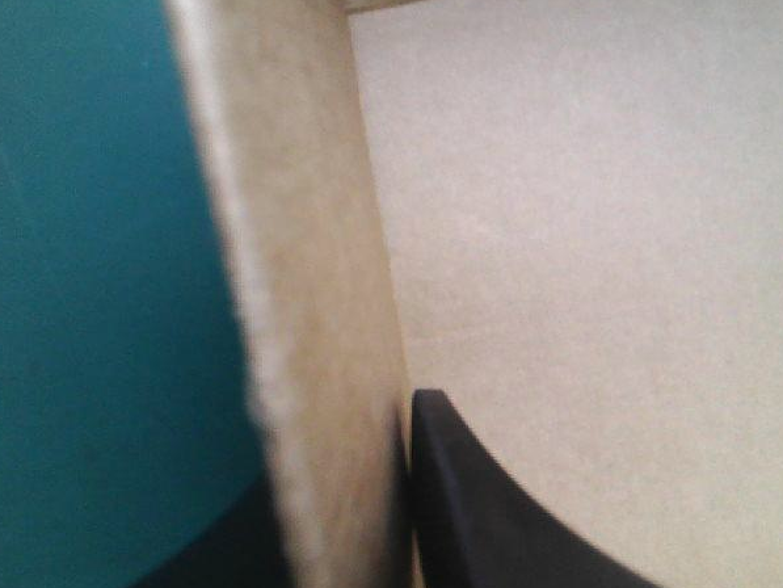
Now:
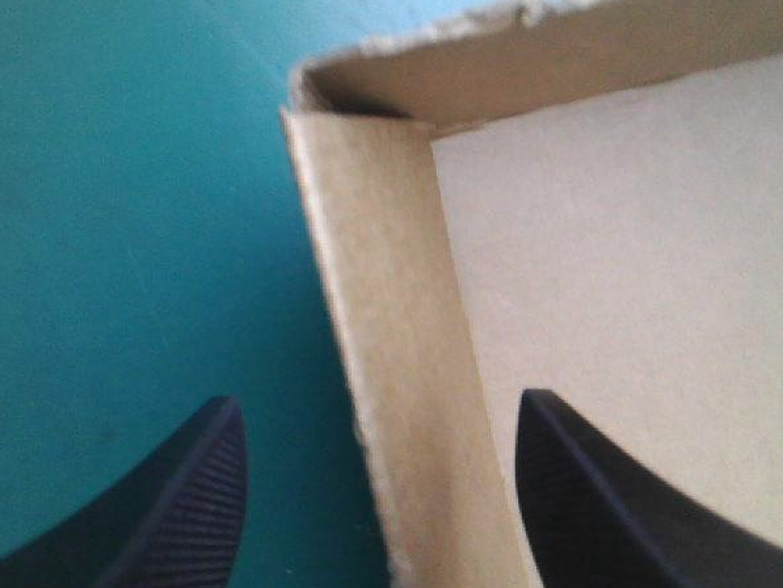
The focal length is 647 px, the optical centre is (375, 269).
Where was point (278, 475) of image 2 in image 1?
[189, 443]
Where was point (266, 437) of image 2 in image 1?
[171, 394]
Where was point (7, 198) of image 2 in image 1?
out of view
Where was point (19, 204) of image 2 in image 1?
out of view
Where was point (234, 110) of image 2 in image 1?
out of view
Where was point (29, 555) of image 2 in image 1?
on the gripper
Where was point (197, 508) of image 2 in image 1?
on the gripper
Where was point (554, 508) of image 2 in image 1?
on the gripper
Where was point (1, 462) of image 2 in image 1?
out of view
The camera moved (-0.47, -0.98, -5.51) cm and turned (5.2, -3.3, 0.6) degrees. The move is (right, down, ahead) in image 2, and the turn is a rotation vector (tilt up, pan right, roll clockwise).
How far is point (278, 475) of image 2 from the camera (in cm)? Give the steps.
In image 1: (189, 443)
Lens distortion: small
With the camera's turn undone = (189, 443) rotated by (-5.2, 3.3, -0.6) degrees = (226, 506)
Parallax in x = 226 - 278 = -52 px
Pixels from centre = 226 - 375 = -149 px
Depth = (focal length * move right - pixels from centre * move ahead) / parallax = (647 * (-0.47) - (-149) * (-5.51)) / (-52) = (-304.09 - 820.99) / (-52) = -1125.08 / (-52) = 21.6 cm
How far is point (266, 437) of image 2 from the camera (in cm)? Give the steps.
In image 1: (171, 394)
Lens distortion: small
With the camera's turn undone = (171, 394) rotated by (-5.2, 3.3, -0.6) degrees = (209, 456)
Parallax in x = 209 - 266 = -57 px
Pixels from centre = 209 - 375 = -166 px
Depth = (focal length * move right - pixels from centre * move ahead) / parallax = (647 * (-0.47) - (-166) * (-5.51)) / (-57) = (-304.09 - 914.66) / (-57) = -1218.75 / (-57) = 21.4 cm
